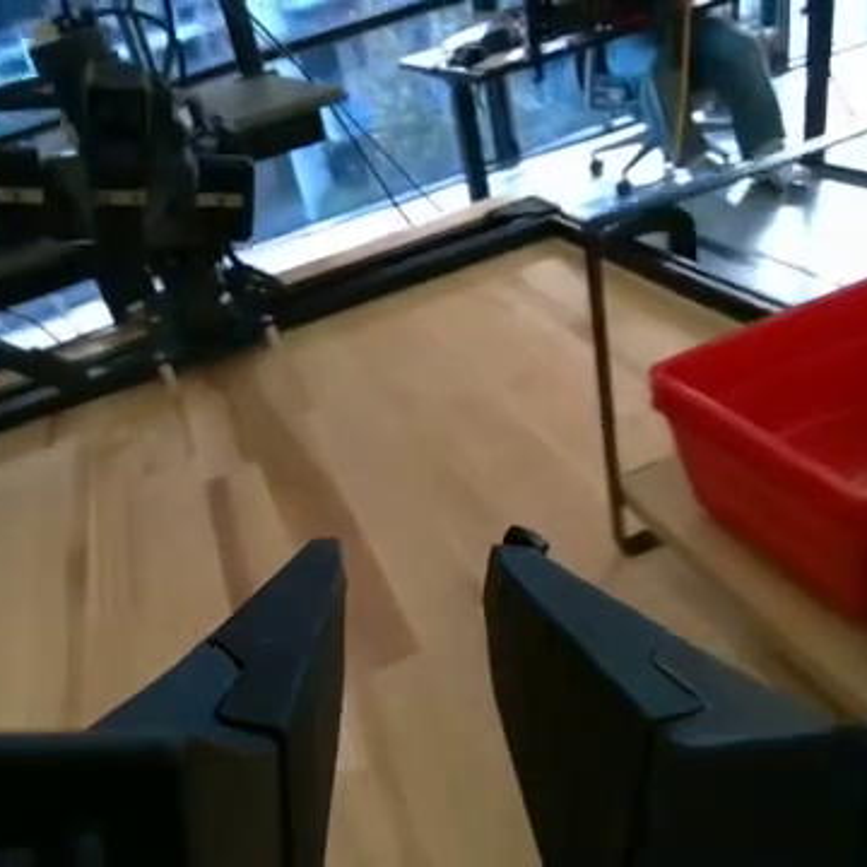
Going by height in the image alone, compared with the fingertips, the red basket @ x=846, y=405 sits higher.
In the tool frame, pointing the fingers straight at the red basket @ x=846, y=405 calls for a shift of 0.22 m to the right and 0.06 m down.
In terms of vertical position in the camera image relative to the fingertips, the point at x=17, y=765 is further down.
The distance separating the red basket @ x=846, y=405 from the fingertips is 0.34 m.
